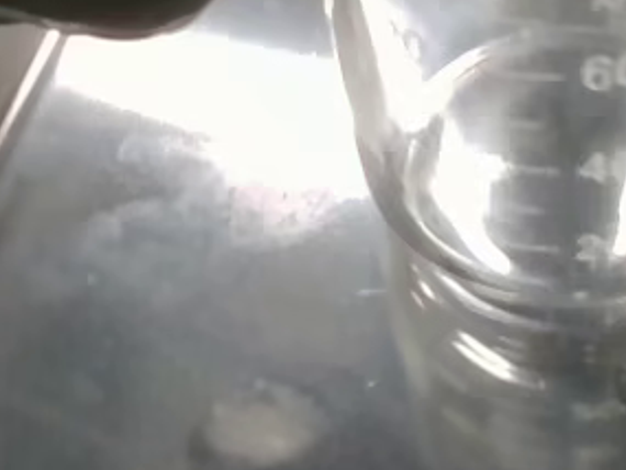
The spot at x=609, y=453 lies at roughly 0.142 m from the camera.
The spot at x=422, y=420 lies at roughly 0.148 m from the camera.
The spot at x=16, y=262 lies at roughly 0.169 m from the camera.
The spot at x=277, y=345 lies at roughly 0.157 m from the camera.
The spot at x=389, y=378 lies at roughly 0.152 m from the camera.
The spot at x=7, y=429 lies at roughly 0.156 m from the camera.
